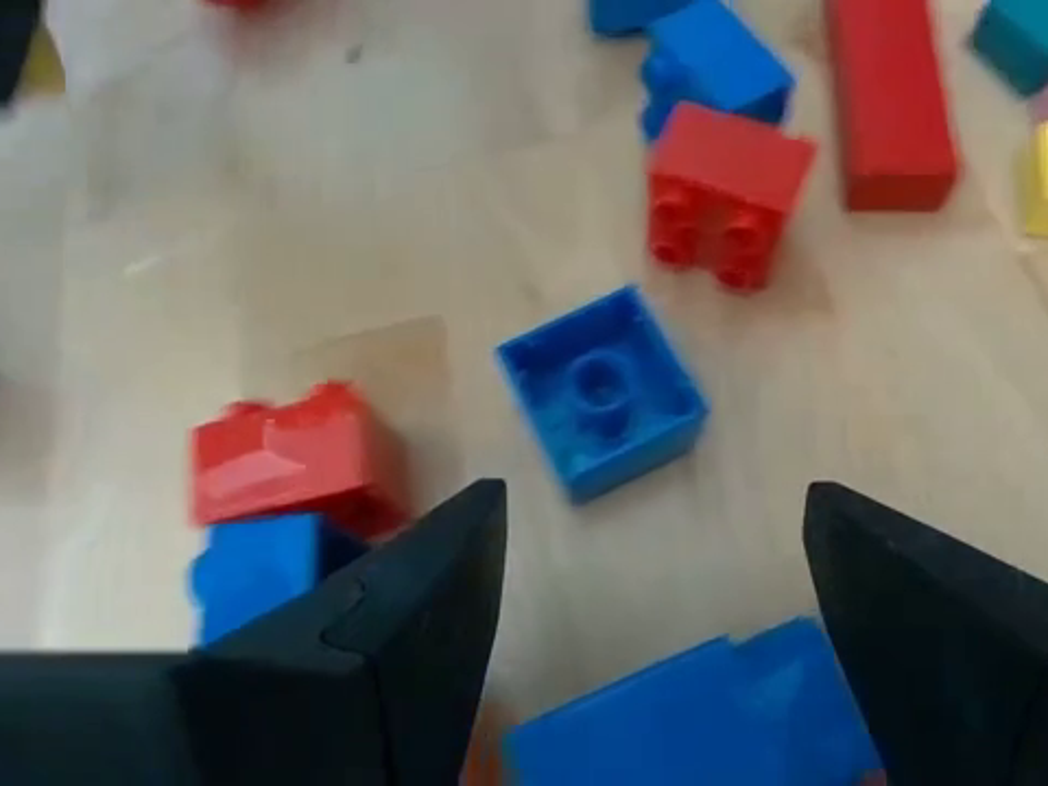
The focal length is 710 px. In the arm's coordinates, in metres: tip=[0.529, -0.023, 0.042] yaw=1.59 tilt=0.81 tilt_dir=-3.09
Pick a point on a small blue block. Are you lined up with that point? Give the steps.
Small blue block: pixel (601, 394)
Going straight down, the gripper lands at: (654, 579)
Gap right in the image ≈ -0.009 m
Gap up in the image ≈ 0.033 m
Image right, in the arm's axes = (cos(yaw), sin(yaw)) = (cos(1.59), sin(1.59)) = (-0.019, 1.000)
Image up, in the arm's axes = (-sin(yaw), cos(yaw)) = (-1.000, -0.019)
Move = gap right × image right + gap up × image up = -0.009 × (-0.019, 1.000) + 0.033 × (-1.000, -0.019) = (-0.033, -0.010) m
Target = tip + move = (0.529, -0.023) + (-0.033, -0.010) = (0.496, -0.033) m
Distance to move = √((-0.033)² + (-0.010)²) = 0.034 m
Lined up (within 0.02 m)? 0.034 ≥ 0.02, so no
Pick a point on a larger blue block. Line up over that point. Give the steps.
Larger blue block: pixel (688, 710)
Going straight down, the gripper lands at: (654, 579)
Gap right in the image ≈ 0.003 m
Gap up in the image ≈ -0.026 m
Image right, in the arm's axes = (cos(yaw), sin(yaw)) = (cos(1.59), sin(1.59)) = (-0.019, 1.000)
Image up, in the arm's axes = (-sin(yaw), cos(yaw)) = (-1.000, -0.019)
Move = gap right × image right + gap up × image up = 0.003 × (-0.019, 1.000) + (-0.026) × (-1.000, -0.019) = (0.026, 0.003) m
Target = tip + move = (0.529, -0.023) + (0.026, 0.003) = (0.555, -0.020) m
Distance to move = √(0.026² + 0.003²) = 0.026 m
Lined up before moving (within 0.02 m)? 0.026 ≥ 0.02, so no
